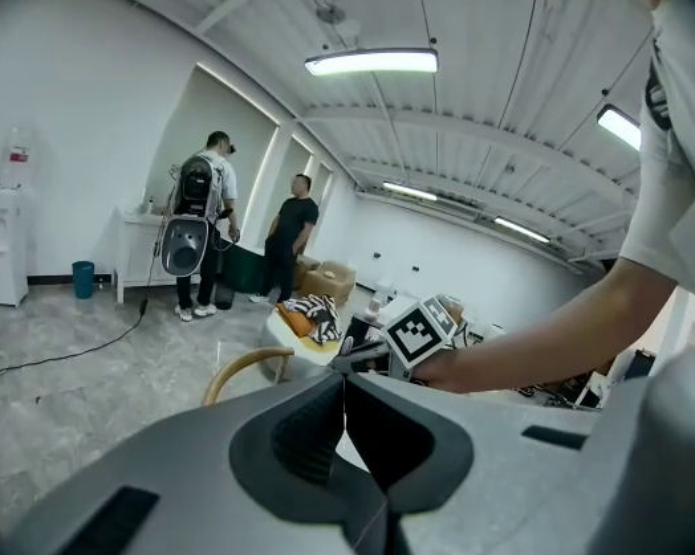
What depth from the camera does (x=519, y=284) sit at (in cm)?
391.9

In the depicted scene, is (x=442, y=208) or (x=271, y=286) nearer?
(x=271, y=286)

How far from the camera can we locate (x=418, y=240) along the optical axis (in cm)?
458.0

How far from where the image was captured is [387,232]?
476.9 cm

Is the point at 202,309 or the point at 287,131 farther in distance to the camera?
the point at 287,131

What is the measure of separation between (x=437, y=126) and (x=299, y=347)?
2.59m

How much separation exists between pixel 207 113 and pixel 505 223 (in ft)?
15.80

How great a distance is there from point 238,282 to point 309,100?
8.923 ft

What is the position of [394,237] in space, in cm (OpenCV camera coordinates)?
(114.1, -96.4, 473.6)

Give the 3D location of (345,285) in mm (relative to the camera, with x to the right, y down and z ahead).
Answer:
(-30, 125, 3140)

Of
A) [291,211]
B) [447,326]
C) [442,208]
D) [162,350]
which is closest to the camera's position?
[447,326]

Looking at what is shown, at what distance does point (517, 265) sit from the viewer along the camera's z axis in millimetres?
3906

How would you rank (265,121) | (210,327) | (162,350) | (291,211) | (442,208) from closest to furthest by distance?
1. (162,350)
2. (210,327)
3. (291,211)
4. (265,121)
5. (442,208)

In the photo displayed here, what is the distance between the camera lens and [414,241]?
4608mm

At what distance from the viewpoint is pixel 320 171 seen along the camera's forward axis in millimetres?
3750

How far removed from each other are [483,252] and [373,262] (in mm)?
2643

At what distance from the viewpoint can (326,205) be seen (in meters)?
4.17

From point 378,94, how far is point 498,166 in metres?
1.93

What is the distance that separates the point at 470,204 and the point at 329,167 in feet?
10.14

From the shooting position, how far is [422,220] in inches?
177.43

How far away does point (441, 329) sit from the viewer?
0.754ft

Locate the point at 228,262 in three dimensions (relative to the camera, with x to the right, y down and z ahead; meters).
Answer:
(-1.482, -0.185, 2.269)

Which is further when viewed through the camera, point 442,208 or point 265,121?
point 442,208
